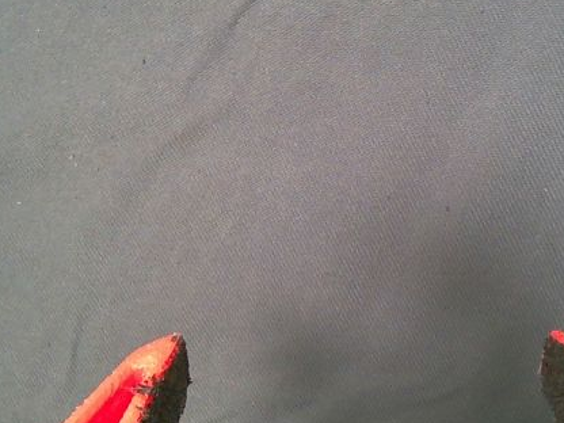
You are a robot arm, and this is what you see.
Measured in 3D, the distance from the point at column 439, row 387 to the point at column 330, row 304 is 4.4 centimetres.
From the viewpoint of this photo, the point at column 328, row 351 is 16.3 centimetres away.
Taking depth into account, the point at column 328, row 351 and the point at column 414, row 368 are 2.7 centimetres apart.
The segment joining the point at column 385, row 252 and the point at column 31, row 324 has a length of 11.6 centimetres.
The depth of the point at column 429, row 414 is 16.2 centimetres.
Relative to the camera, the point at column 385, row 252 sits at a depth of 15.8 centimetres.
